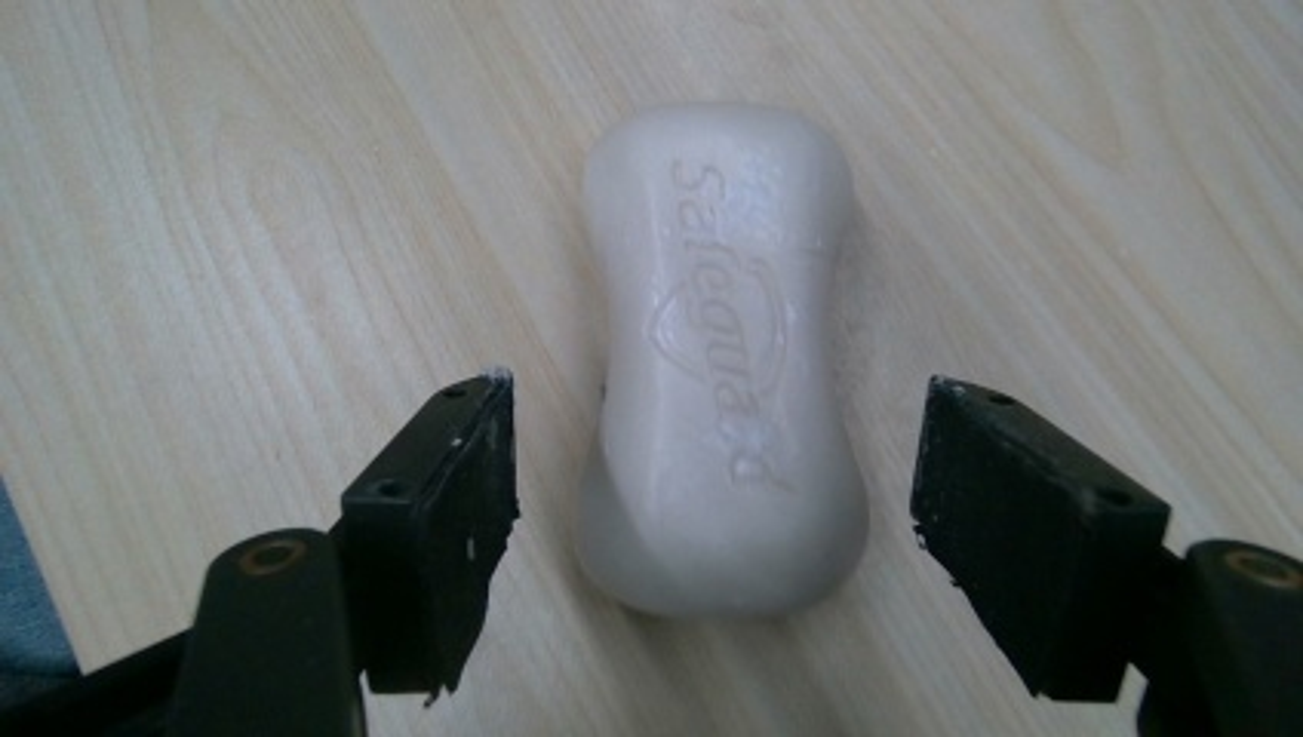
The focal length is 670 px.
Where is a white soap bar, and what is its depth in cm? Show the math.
Pixel: (720, 499)
Opposite edges: (722, 105), (722, 612)
Span in the image = 612 − 105 = 507 px
True span ≈ 8.9 cm
Depth = focal length × true span ÷ span in the image = 670 × 8.9 ÷ 507 = 11.8 cm
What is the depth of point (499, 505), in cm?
9.0
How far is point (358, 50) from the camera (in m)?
0.15
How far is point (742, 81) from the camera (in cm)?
15.2
